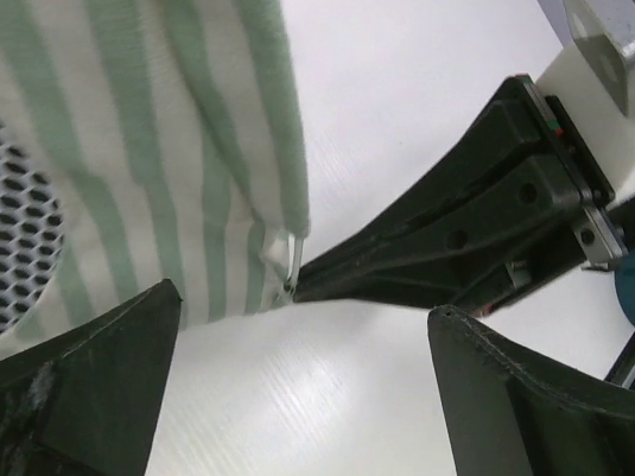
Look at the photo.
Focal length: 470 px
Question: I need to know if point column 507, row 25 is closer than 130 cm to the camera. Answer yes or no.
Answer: yes

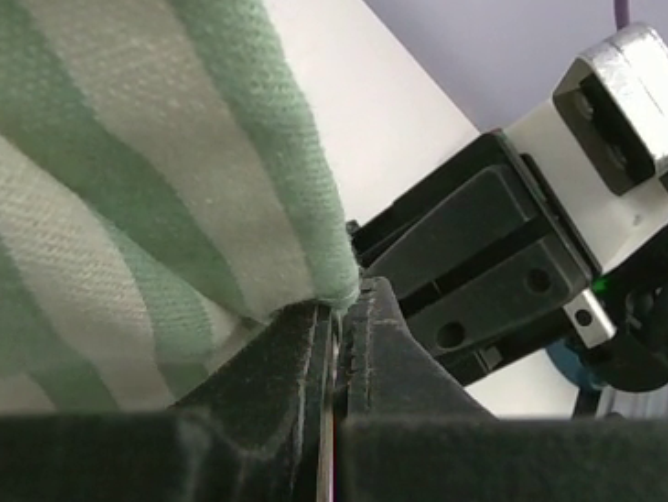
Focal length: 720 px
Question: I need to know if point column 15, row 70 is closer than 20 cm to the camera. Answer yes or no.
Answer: yes

